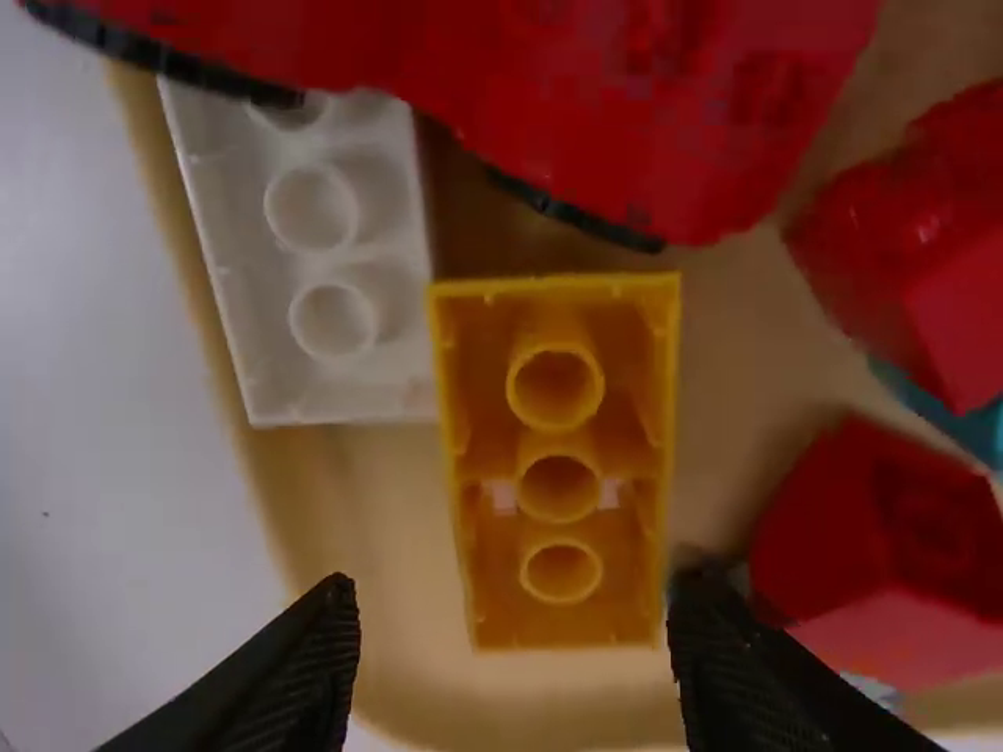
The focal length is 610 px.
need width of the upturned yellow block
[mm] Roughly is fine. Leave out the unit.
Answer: 32
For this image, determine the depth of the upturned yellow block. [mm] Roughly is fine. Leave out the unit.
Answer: 89
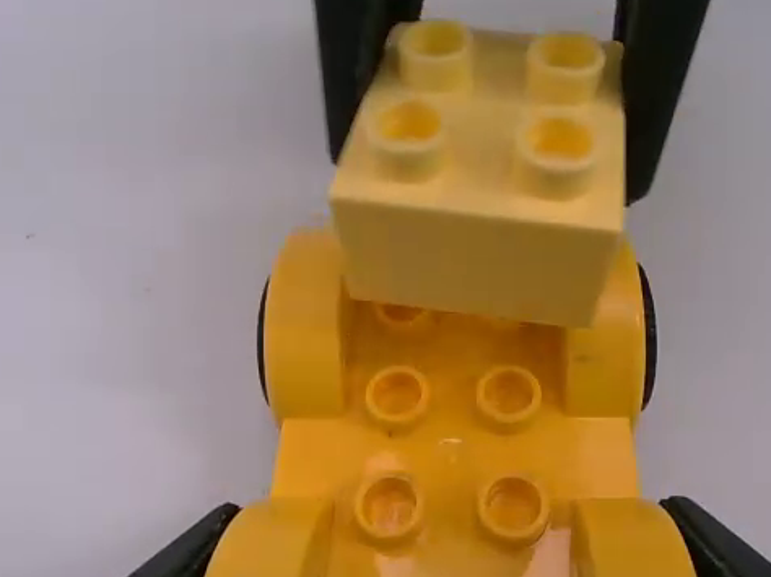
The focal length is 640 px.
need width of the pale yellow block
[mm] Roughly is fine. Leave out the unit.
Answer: 32
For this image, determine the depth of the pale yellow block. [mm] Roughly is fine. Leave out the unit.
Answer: 73
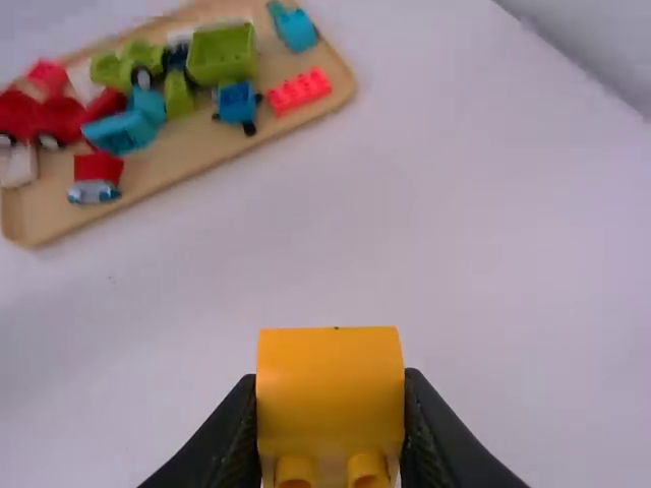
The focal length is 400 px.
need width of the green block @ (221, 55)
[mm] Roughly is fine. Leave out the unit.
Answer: 70
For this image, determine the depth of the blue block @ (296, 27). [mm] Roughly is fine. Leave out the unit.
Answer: 434
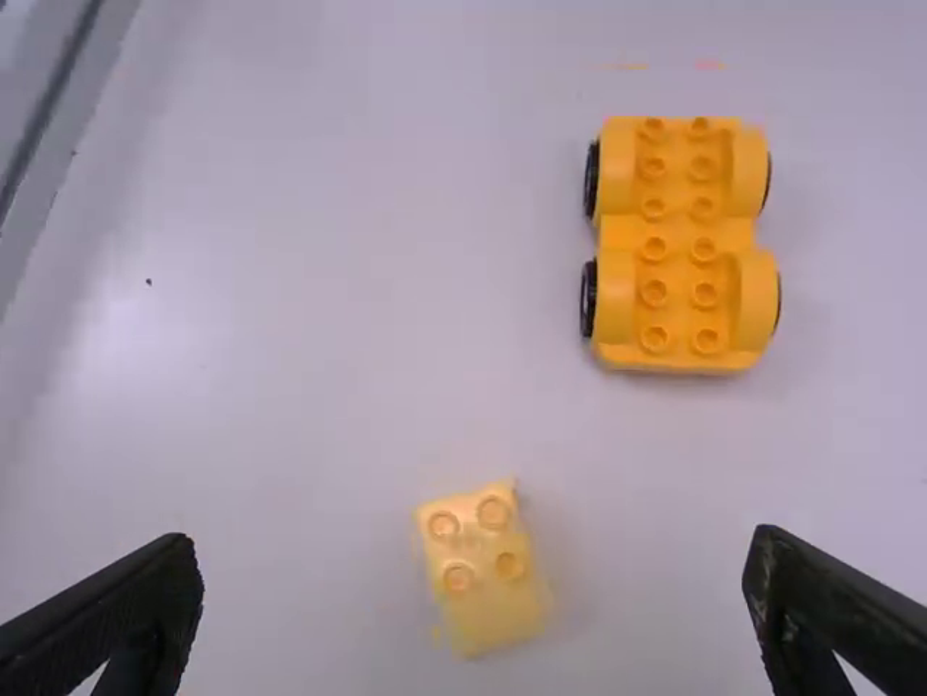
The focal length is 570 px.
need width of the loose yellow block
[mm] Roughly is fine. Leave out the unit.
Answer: 31
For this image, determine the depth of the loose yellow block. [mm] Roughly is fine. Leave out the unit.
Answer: 169
